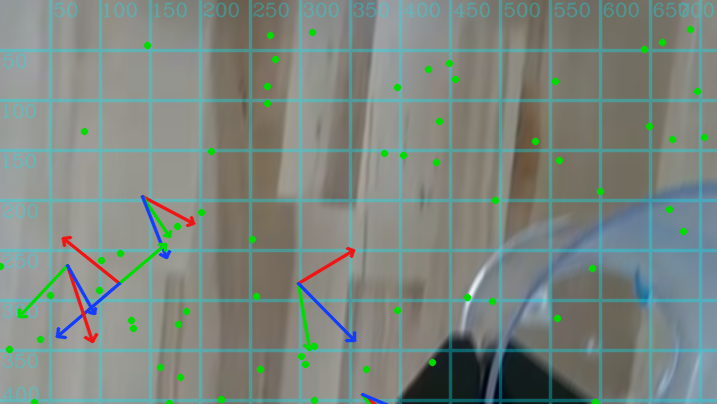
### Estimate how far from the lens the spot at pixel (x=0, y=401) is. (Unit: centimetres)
About 35 cm

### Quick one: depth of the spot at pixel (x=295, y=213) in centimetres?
About 36 cm

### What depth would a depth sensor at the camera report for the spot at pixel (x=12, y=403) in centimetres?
About 35 cm

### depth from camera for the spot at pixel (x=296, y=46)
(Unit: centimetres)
About 36 cm

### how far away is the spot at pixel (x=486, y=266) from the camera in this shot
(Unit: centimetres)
About 36 cm

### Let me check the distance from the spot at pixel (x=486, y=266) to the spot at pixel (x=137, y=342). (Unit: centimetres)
About 20 cm

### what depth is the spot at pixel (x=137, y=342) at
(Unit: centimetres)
About 35 cm

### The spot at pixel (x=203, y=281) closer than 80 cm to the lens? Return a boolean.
True

